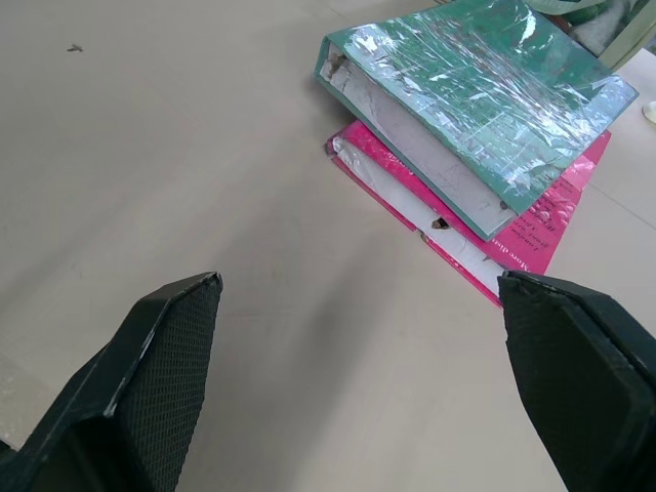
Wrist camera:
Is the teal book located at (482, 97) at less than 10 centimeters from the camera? Nope
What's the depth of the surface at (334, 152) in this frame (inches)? Roughly 10.3 inches
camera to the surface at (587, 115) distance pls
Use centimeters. Roughly 29.5 centimeters
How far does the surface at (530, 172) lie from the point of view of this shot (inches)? Roughly 9.3 inches
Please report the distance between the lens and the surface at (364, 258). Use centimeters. Roughly 23.0 centimeters
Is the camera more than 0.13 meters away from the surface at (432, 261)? Yep
